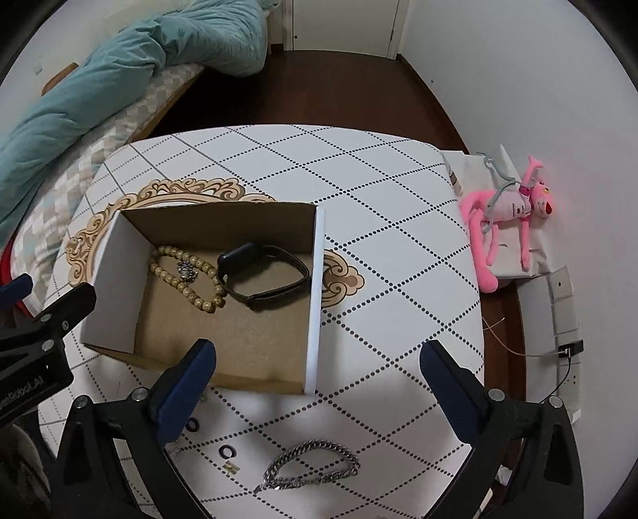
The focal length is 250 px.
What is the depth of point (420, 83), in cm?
115.8
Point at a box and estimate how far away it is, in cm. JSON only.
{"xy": [142, 323], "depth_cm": 19.0}
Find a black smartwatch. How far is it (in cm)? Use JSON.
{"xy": [240, 258], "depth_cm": 18.9}
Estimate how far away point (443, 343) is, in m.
0.198
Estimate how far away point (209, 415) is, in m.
0.167
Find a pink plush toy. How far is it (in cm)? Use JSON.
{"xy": [512, 204], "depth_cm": 49.1}
